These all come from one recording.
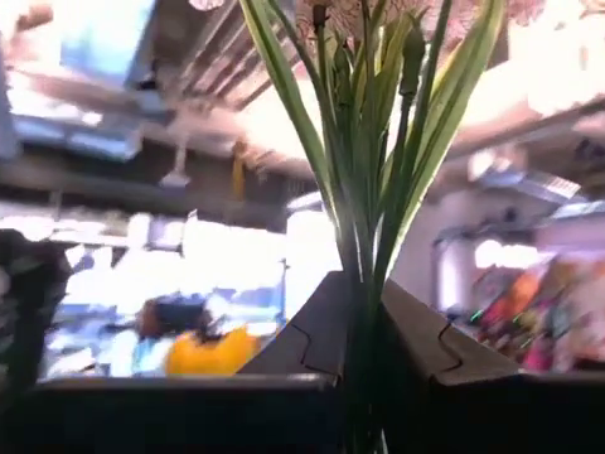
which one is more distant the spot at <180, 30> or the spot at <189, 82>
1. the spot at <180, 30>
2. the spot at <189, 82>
2
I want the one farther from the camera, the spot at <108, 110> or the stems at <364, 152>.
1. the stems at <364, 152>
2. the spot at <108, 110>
2
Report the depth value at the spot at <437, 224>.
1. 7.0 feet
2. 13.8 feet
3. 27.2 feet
2
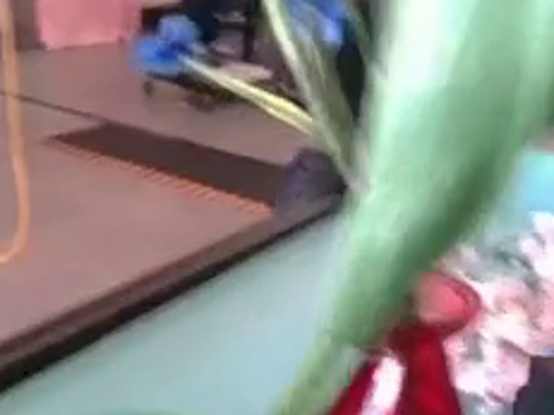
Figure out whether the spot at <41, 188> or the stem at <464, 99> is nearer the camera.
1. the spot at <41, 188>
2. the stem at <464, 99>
2
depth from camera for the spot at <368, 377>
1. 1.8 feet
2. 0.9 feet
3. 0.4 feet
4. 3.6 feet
2
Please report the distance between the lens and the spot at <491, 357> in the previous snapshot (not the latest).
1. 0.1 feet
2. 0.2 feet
2
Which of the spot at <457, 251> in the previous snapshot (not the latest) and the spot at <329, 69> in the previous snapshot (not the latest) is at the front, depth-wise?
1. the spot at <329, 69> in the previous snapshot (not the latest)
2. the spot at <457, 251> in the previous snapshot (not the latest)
1
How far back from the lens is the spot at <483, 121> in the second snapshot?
0.3 feet
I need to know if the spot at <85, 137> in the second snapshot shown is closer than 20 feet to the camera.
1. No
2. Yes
2
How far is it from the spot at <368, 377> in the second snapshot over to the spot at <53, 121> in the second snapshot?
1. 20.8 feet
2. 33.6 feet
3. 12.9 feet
3
